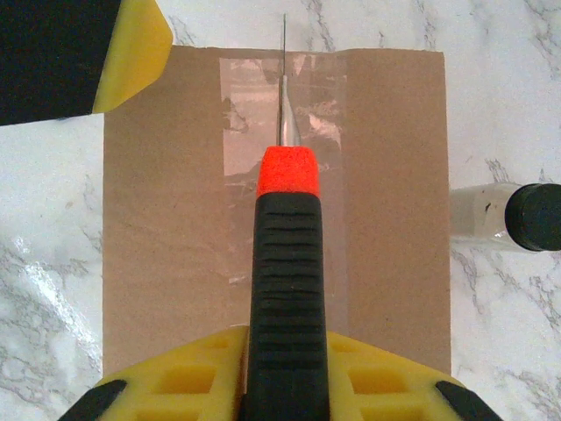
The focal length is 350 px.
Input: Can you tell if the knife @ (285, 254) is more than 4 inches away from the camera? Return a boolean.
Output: false
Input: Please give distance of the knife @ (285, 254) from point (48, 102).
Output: 2.6 inches
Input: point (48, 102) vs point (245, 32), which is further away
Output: point (245, 32)
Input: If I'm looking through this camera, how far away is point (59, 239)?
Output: 10.9 inches
